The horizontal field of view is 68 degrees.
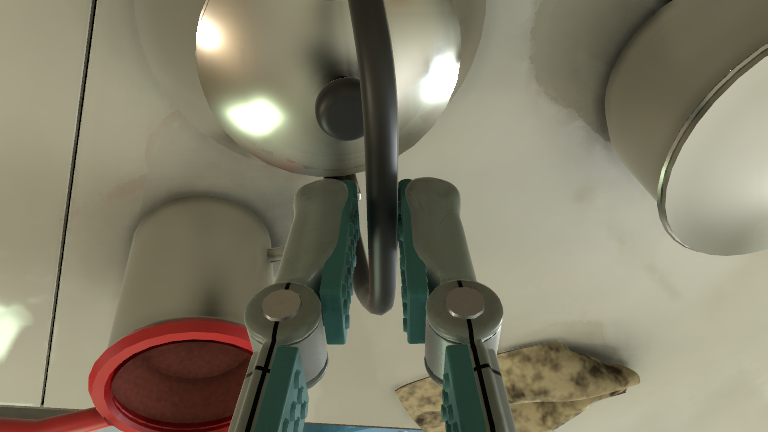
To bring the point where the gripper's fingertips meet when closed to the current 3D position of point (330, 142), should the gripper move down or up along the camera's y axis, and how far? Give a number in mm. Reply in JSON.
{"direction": "up", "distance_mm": 28}

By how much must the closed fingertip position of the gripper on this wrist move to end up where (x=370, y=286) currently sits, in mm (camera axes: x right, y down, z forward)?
(-2, 12, 16)

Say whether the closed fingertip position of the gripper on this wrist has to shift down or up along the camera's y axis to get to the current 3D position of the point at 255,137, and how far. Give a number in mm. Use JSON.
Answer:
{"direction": "up", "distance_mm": 30}

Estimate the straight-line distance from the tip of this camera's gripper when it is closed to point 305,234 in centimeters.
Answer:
1.7

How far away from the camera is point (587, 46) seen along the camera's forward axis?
29.6cm

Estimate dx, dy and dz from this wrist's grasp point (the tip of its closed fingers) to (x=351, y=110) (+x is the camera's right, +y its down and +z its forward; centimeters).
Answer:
(-0.7, -3.3, 3.3)

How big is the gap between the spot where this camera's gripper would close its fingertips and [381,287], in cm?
1.7

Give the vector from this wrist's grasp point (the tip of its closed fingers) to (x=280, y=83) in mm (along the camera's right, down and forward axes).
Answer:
(-29, -43, 45)

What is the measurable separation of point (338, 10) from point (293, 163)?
5.6 centimetres

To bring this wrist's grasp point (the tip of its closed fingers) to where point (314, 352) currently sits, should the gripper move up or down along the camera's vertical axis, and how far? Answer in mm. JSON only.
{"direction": "down", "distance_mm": 18}

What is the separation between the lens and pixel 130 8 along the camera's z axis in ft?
0.792

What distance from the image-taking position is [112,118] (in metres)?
0.270

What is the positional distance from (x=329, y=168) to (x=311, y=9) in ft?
0.187

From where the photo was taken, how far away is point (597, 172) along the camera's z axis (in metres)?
0.352

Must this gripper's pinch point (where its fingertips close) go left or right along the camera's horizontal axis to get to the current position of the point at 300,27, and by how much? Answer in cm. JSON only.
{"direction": "left", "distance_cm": 2.2}

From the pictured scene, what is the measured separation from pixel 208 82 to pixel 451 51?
0.076 meters

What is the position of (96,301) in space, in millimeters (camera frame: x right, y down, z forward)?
(-172, 51, 339)

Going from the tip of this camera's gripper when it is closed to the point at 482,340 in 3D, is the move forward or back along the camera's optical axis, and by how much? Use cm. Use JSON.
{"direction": "back", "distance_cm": 3.0}

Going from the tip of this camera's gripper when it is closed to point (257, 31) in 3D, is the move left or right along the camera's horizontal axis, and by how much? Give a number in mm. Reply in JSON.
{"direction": "left", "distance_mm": 34}

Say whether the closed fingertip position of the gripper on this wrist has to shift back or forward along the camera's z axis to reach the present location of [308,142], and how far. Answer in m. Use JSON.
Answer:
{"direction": "forward", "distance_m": 0.061}
